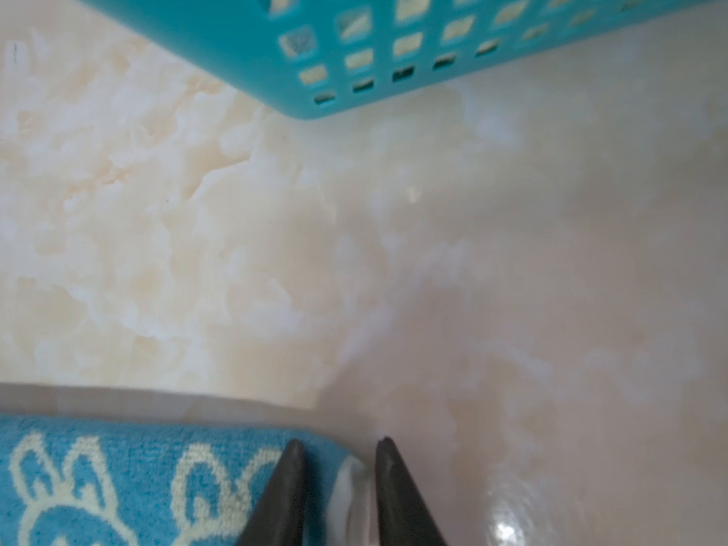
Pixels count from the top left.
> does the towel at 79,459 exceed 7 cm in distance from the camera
Yes
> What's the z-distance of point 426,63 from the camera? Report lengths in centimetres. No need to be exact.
About 8 cm
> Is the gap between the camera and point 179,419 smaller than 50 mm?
No
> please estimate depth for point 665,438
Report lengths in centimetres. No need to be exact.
About 9 cm
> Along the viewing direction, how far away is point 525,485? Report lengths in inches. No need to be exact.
About 4 in
